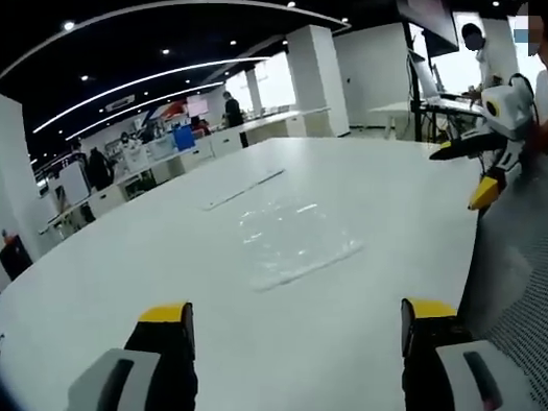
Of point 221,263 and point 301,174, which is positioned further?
point 301,174

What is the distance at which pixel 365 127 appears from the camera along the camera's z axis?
4549mm

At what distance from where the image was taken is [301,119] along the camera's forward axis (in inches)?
133.27

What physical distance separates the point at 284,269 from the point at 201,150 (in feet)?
7.992

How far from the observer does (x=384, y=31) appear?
3.196 m

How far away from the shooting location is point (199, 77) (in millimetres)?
5810

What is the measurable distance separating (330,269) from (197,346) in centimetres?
21.2

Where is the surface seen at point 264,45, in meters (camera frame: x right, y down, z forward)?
(-0.340, -4.000, 4.487)

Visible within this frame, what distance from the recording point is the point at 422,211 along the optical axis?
35.1 cm

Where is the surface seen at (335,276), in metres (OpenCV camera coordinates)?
(0.083, 0.099, 0.284)

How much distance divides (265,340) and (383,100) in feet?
16.499

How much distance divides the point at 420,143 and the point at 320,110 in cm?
338.7

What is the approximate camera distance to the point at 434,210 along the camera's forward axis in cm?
34.0

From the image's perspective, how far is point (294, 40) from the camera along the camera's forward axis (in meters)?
3.721

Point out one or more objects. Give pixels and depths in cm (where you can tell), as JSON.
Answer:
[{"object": "zip bag", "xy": [295, 243], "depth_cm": 37.4}, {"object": "table", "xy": [300, 366], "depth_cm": 18.2}, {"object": "white desk", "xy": [113, 293]}]

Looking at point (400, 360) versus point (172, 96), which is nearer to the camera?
point (400, 360)

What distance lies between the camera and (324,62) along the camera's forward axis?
3.678m

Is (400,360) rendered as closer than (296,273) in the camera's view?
Yes
